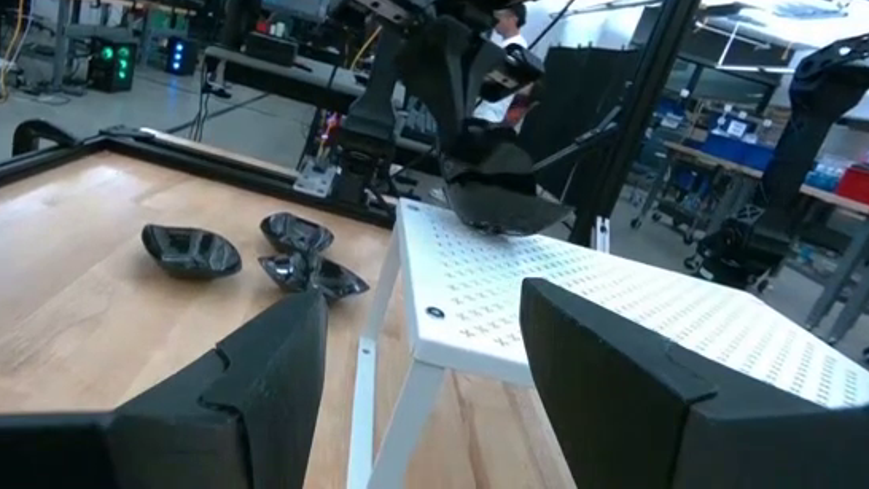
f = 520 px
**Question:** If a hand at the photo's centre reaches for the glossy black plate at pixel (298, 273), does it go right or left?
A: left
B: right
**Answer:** A

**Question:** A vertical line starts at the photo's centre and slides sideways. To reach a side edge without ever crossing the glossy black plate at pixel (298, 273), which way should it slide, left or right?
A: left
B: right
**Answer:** B

